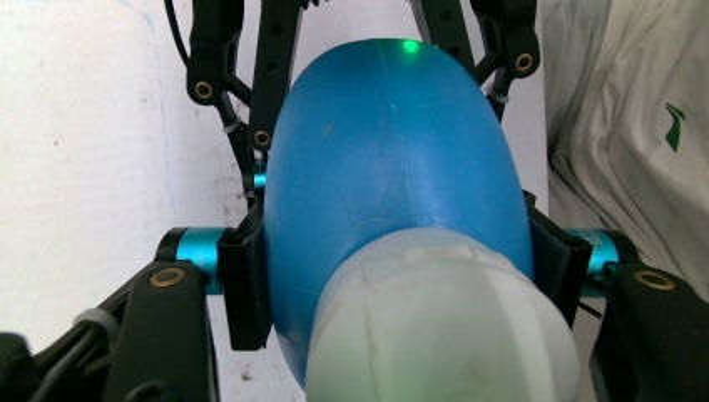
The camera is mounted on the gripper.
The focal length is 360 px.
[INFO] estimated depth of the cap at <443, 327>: 5.1 cm
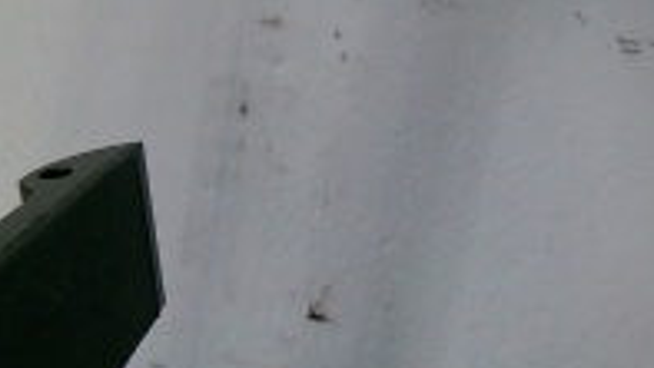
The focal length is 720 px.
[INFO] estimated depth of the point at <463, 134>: 24.9 cm
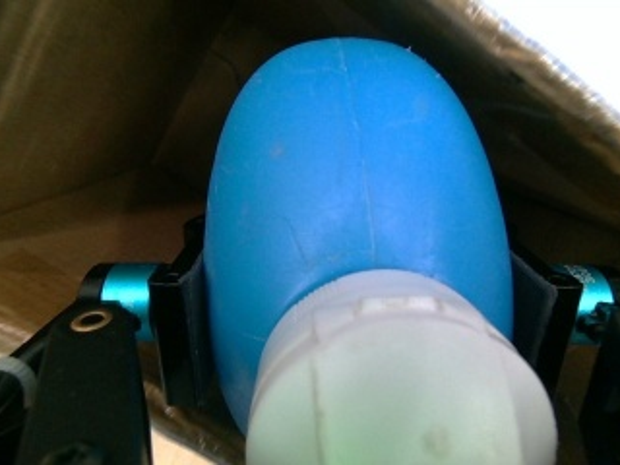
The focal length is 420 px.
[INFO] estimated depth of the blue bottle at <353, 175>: 7.6 cm
